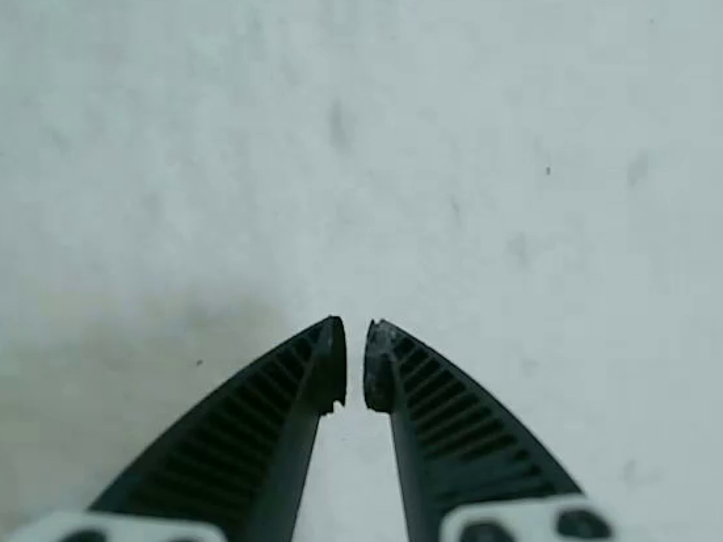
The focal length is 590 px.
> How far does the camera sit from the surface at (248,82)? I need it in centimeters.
I'd estimate 15.4 cm.
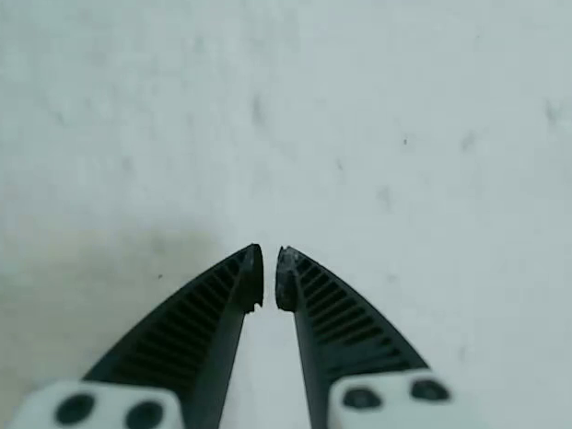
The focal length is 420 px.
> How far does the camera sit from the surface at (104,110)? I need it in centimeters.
I'd estimate 14.1 cm.
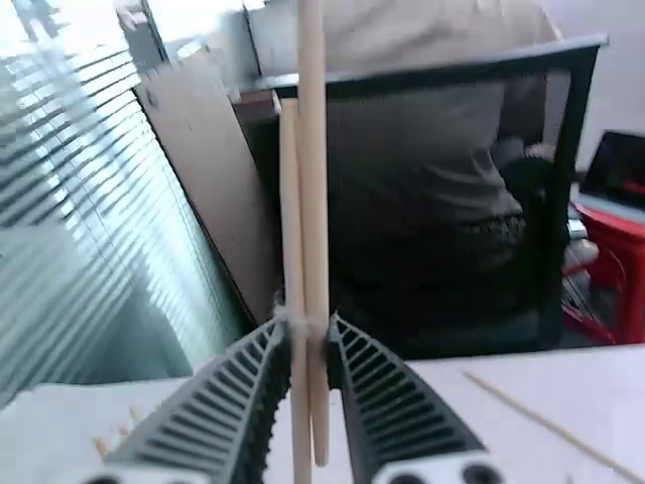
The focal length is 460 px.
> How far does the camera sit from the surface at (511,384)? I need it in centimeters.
I'd estimate 43.6 cm.
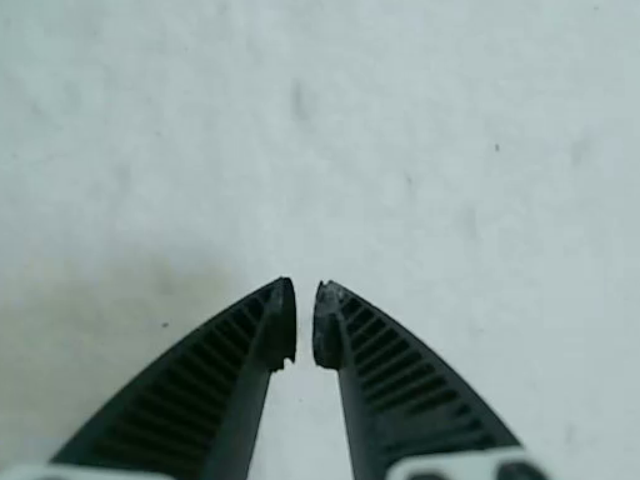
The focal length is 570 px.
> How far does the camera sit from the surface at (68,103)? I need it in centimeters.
I'd estimate 14.0 cm.
